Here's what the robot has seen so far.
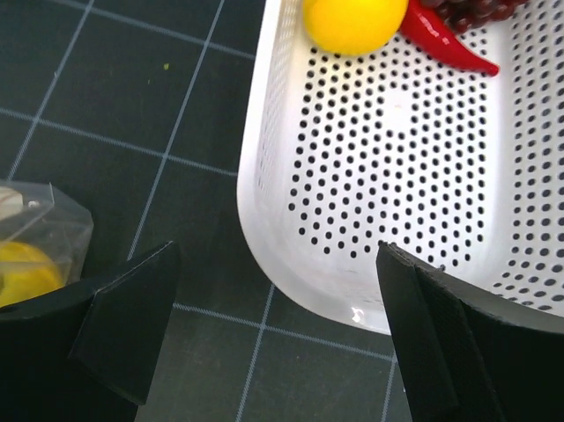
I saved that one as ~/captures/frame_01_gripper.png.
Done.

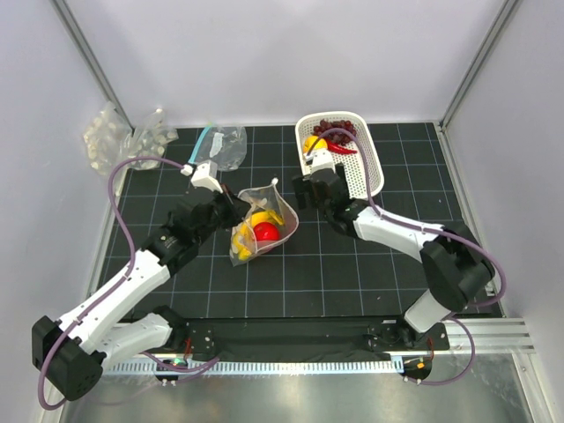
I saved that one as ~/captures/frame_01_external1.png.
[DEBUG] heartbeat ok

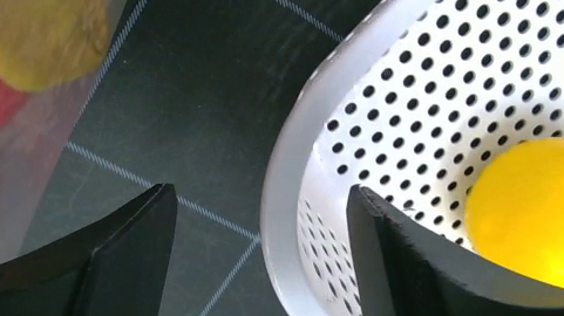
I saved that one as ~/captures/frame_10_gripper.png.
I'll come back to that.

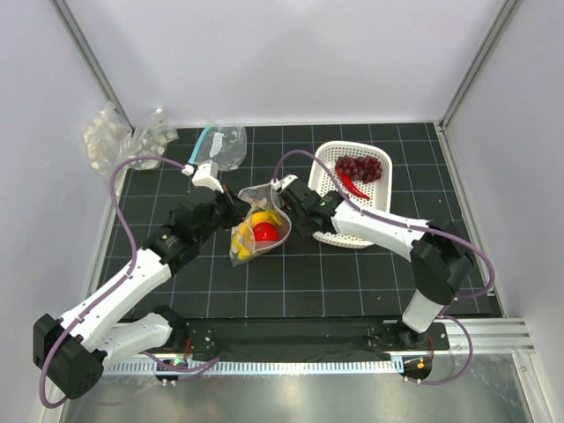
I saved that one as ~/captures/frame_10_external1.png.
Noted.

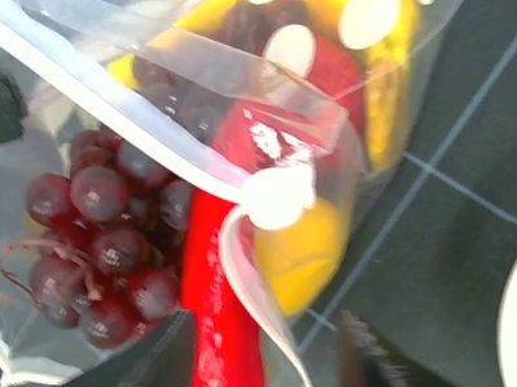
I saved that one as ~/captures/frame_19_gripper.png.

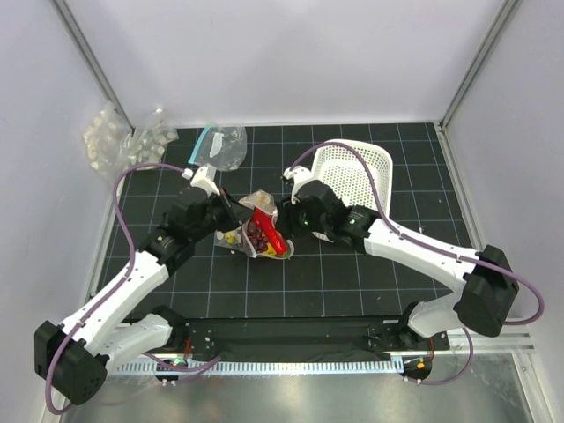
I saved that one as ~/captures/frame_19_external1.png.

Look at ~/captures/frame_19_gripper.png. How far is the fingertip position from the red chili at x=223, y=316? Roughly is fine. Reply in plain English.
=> The gap from the gripper tips to the red chili at x=223, y=316 is around 4 centimetres.
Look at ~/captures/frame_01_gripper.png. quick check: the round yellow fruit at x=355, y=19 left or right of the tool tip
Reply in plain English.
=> For alignment with the round yellow fruit at x=355, y=19, the direction of travel is right.
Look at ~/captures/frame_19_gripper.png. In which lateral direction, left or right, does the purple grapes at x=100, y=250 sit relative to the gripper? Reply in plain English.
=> Aligning the TCP with the purple grapes at x=100, y=250 requires a shift to the left.
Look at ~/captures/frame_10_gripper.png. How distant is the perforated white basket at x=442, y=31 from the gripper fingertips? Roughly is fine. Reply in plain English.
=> The distance from the fingertips to the perforated white basket at x=442, y=31 is 13 centimetres.
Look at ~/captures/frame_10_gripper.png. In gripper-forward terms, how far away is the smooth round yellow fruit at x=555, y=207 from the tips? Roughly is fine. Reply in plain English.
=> Along the gripper's pointing direction, the smooth round yellow fruit at x=555, y=207 lies ahead of the fingertips by 2 centimetres.
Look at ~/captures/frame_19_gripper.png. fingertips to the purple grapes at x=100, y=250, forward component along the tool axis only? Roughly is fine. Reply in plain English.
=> Depth-wise, along the approach, the purple grapes at x=100, y=250 lie in front of the fingers by 4 centimetres.
